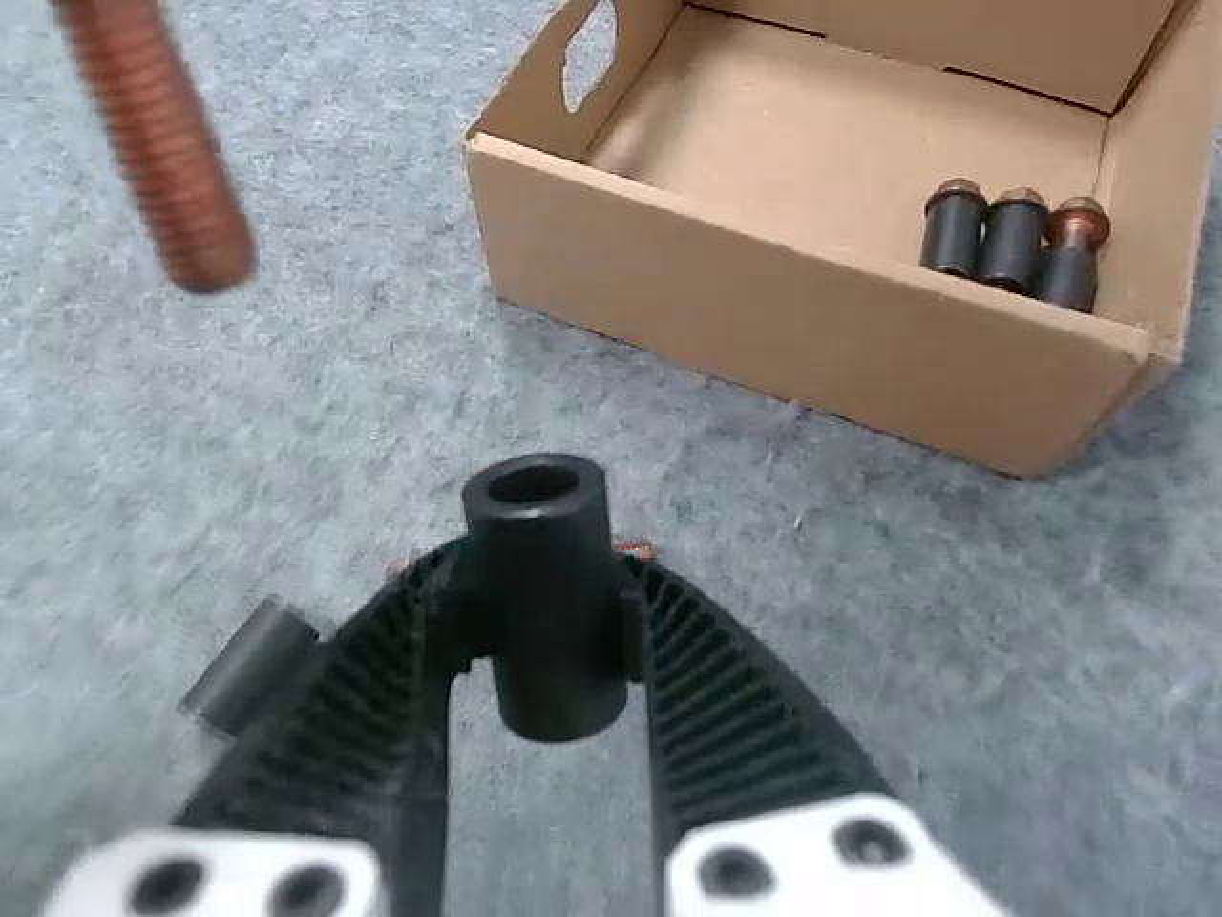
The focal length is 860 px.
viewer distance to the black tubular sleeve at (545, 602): 4.5in
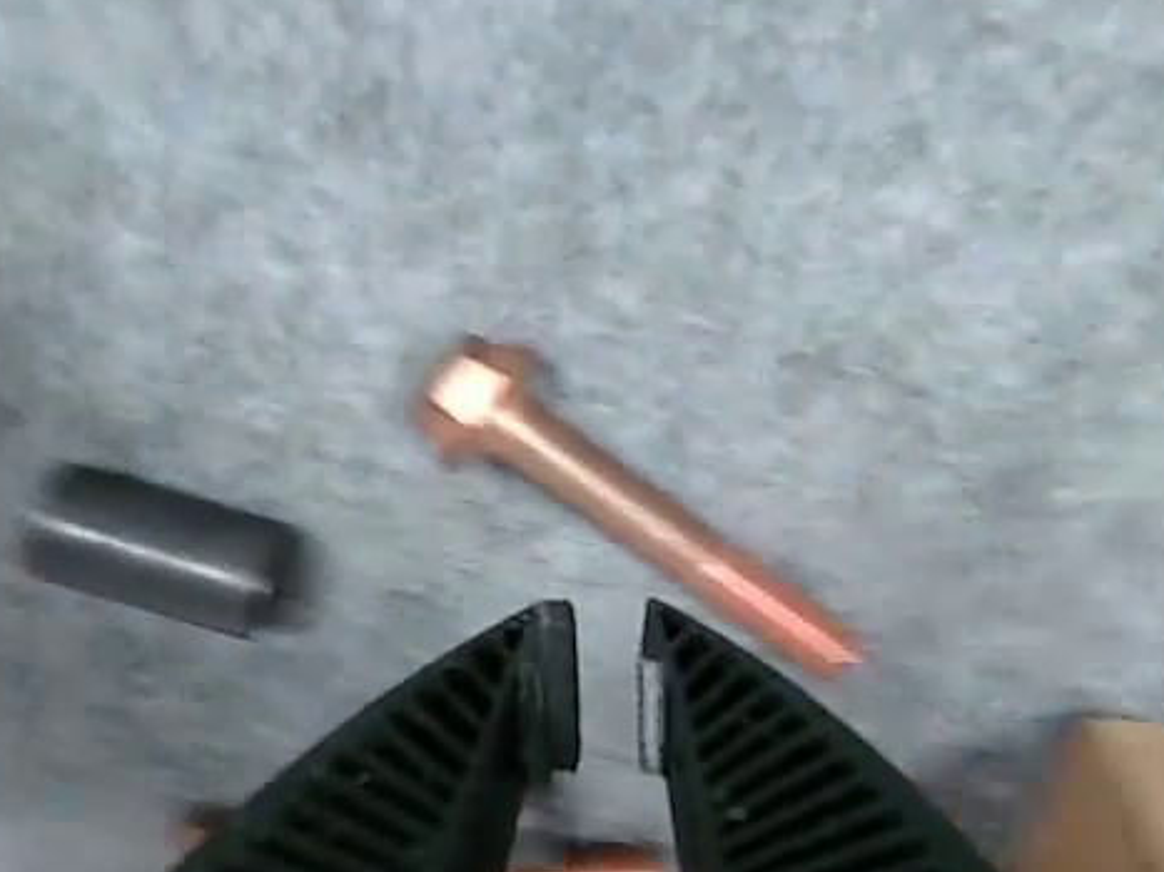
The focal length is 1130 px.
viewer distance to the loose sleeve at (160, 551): 6.1in
